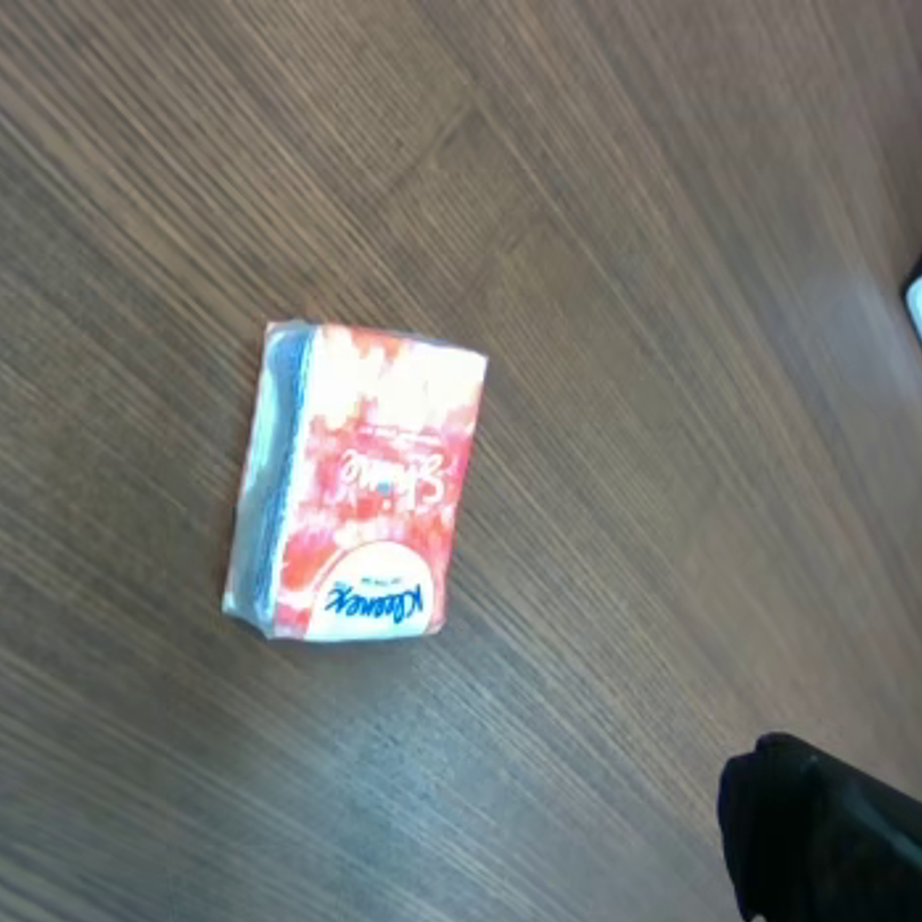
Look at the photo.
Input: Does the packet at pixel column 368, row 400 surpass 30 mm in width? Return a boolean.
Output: True
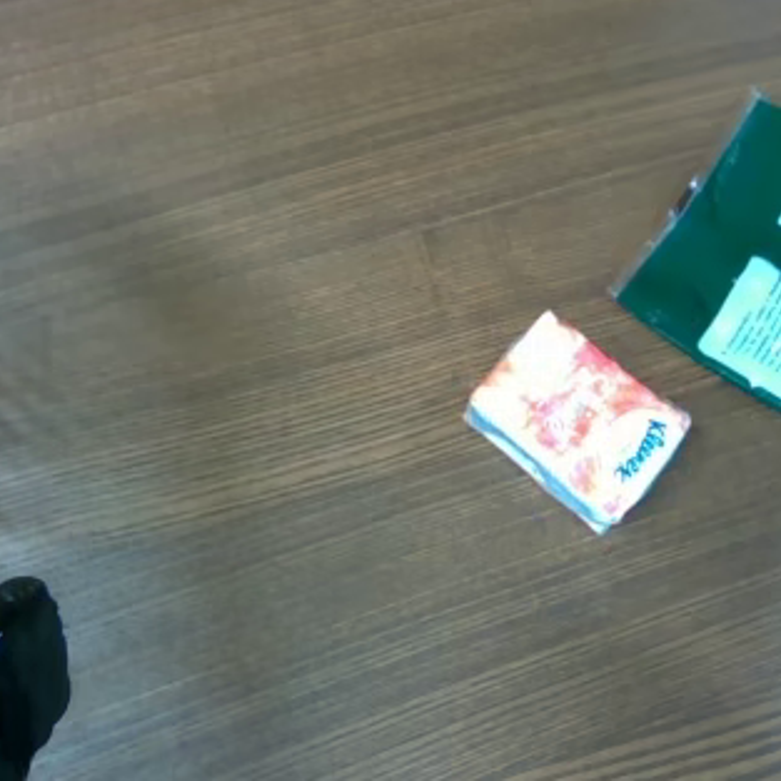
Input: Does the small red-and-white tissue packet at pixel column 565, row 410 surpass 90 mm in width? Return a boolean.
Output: False
